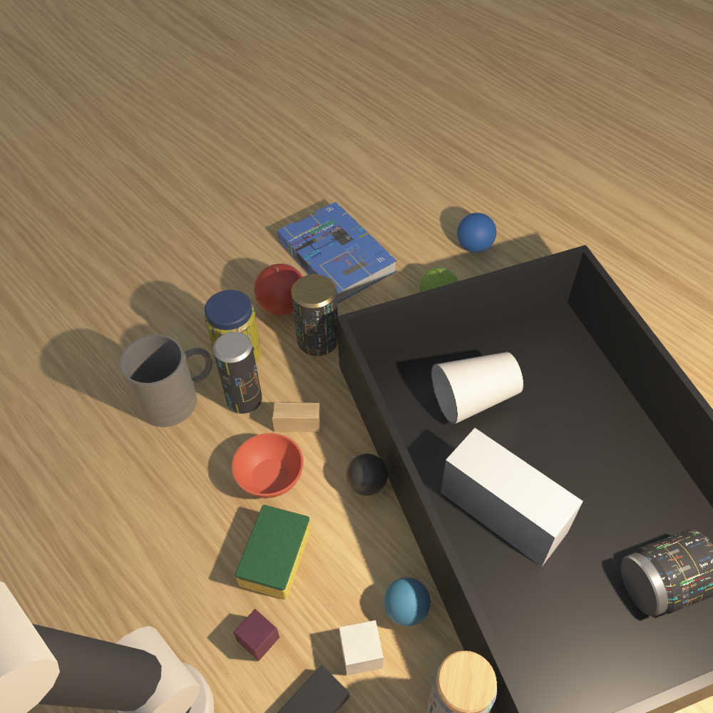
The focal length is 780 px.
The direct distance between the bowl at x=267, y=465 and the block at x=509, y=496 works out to 33.9 cm.
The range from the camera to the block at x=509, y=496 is 95.4 cm.
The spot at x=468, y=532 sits 102.2 cm from the camera.
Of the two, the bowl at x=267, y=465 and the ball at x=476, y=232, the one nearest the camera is the bowl.
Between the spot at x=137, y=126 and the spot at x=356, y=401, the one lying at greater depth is the spot at x=137, y=126.
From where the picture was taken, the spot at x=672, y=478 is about 106.7 cm away.
